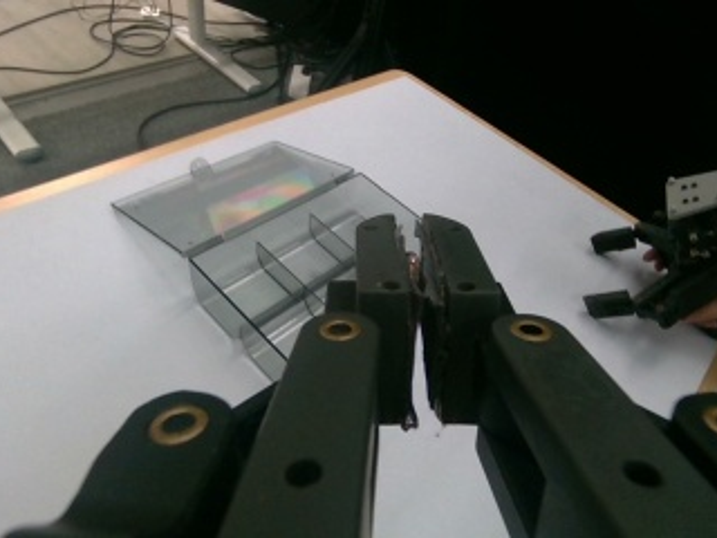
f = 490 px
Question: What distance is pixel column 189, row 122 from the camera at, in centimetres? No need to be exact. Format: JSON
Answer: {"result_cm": 160}

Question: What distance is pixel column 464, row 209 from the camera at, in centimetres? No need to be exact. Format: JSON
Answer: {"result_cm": 52}

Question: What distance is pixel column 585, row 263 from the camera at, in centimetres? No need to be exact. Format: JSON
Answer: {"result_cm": 50}

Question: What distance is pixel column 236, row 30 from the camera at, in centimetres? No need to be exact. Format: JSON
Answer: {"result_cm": 209}

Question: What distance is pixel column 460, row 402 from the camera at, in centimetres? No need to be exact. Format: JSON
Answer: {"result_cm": 9}

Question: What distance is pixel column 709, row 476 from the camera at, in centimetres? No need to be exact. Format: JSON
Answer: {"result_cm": 5}

